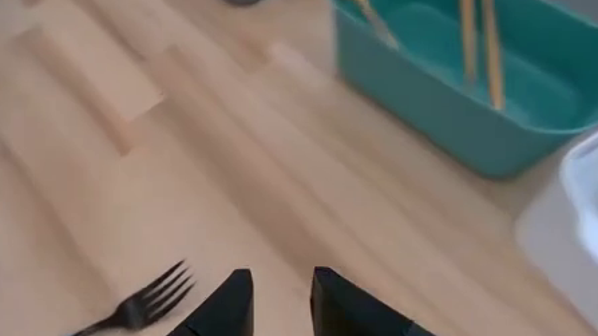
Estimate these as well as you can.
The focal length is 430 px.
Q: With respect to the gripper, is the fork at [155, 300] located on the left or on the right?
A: Left
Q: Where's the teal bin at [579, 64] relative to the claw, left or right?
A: Right
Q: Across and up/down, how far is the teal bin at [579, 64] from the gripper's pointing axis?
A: Right 246 mm and up 44 mm
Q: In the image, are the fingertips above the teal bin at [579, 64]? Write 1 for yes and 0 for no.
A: 0
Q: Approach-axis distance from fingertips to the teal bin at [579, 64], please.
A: 253 mm
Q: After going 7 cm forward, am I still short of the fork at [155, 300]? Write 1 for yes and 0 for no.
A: 1
